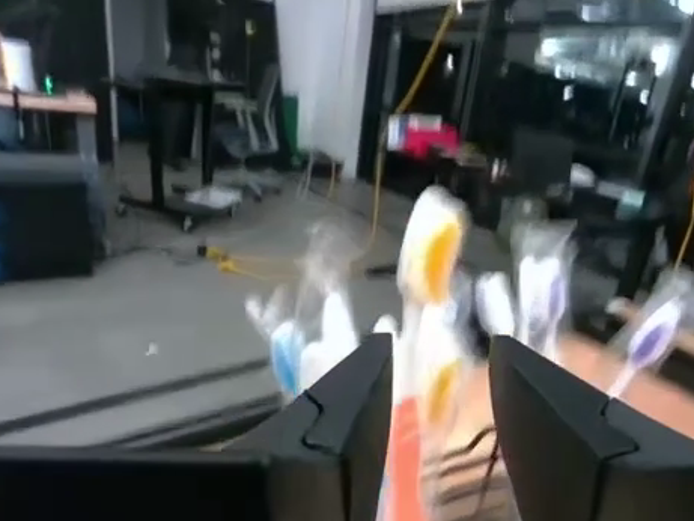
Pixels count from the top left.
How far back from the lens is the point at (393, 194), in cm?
492.0 cm

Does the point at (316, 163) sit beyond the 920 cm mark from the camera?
no

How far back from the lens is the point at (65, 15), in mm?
3981 mm

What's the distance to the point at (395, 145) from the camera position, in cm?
266.4 cm

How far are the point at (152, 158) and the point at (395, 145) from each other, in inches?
67.2 in

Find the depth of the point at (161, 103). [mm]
3241 mm

